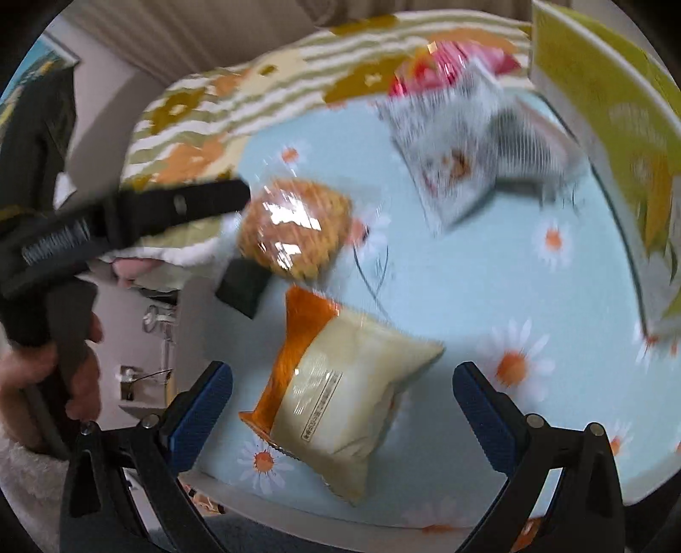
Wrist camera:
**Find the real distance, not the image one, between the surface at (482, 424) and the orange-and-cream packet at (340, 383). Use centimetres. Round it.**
roughly 7cm

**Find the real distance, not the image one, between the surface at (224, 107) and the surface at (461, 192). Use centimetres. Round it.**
roughly 99cm

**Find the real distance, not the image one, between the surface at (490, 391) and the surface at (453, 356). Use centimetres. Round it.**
roughly 8cm

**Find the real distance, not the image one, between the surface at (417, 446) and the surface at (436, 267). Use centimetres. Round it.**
roughly 12cm

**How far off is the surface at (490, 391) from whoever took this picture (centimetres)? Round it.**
8cm, roughly.

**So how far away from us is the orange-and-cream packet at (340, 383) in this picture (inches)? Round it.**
It's 5in away.

